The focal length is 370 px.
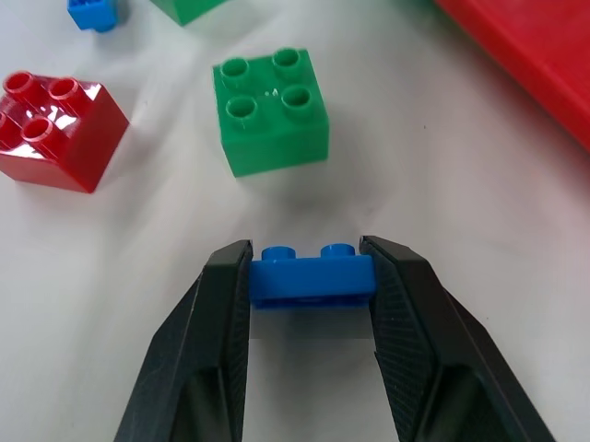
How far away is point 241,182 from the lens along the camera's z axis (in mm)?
126

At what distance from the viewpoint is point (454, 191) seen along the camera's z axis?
11.8 centimetres

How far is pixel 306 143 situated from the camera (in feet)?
0.376

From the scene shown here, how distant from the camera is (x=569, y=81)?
3.96 inches

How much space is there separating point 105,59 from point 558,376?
0.198 meters

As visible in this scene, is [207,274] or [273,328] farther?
[273,328]

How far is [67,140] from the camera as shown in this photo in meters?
0.111

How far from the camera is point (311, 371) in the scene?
0.095 metres

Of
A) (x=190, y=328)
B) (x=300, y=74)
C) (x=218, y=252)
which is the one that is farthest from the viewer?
(x=300, y=74)

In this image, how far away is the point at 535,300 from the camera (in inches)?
4.02

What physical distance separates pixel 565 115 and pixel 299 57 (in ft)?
0.260

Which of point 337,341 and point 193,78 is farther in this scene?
point 193,78

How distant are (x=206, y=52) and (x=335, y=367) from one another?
0.134m

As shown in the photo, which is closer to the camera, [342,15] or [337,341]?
[337,341]

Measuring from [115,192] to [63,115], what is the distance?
0.029 metres

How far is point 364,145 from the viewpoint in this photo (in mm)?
128

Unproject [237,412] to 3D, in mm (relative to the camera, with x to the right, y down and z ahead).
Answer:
(-10, 37, 70)

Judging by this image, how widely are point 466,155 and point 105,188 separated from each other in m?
0.127

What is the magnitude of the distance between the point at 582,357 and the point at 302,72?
0.369ft

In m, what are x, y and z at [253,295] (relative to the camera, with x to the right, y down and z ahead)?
(-0.009, 0.018, 0.087)

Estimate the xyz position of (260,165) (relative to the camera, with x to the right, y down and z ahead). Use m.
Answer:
(-0.010, -0.018, 0.120)

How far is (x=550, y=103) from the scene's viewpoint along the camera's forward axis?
0.345 ft

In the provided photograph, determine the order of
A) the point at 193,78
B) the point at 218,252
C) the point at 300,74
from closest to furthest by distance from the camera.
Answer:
the point at 218,252 < the point at 300,74 < the point at 193,78
